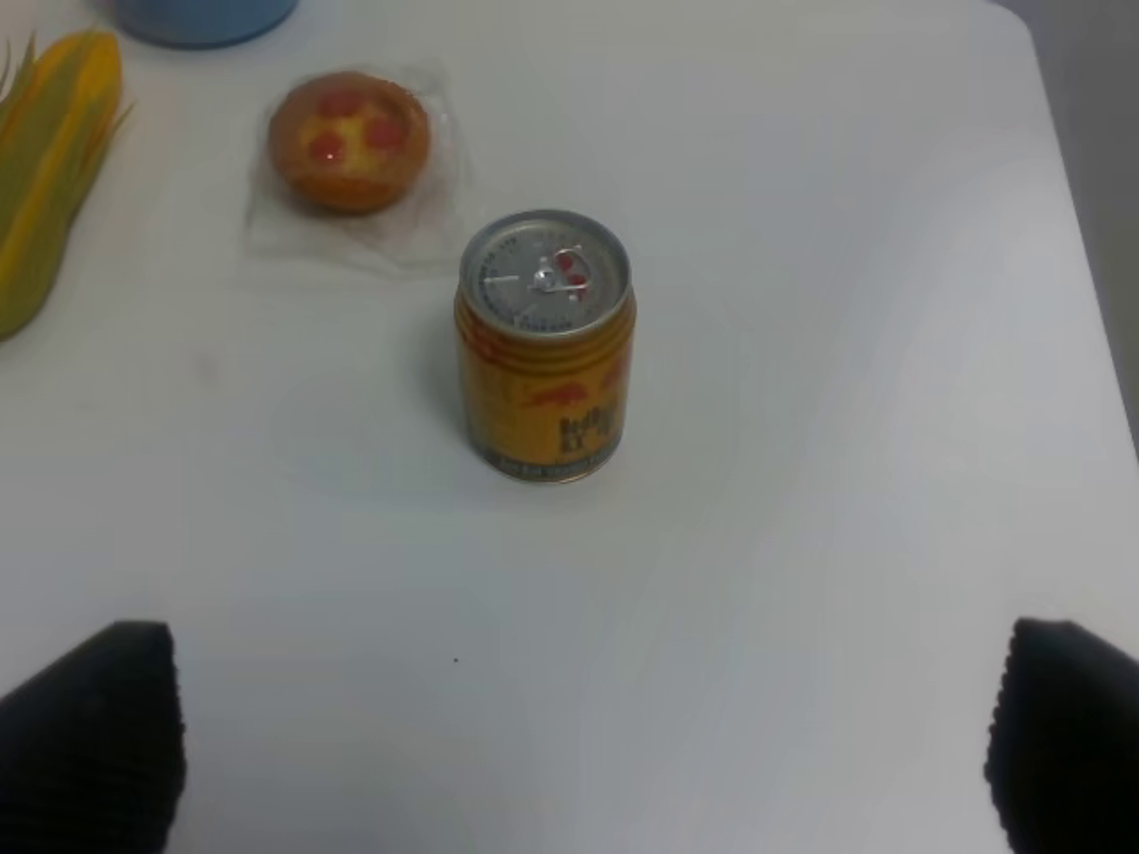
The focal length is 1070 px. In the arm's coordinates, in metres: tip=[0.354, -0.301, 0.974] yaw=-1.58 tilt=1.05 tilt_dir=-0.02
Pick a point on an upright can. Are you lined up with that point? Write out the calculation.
Upright can: at (547, 347)
Going straight down, the gripper lands: below the picture
Offset right in the picture ≈ -0.008 m
Offset up in the picture ≈ 0.193 m
Picture right, in the arm's axes = (cos(yaw), sin(yaw)) = (cos(-1.58), sin(-1.58)) = (-0.009, -1.000)
Picture up, in the arm's axes = (-sin(yaw), cos(yaw)) = (1.000, -0.009)
Move = offset right × picture right + offset up × picture up = -0.008 × (-0.009, -1.000) + 0.193 × (1.000, -0.009) = (0.193, 0.006) m
New position = tip + move = (0.354, -0.301) + (0.193, 0.006) = (0.547, -0.295) m
Length of the move = √(0.193² + 0.006²) = 0.193 m
Lined up (within 0.02 m)? 0.193 ≥ 0.02, so no
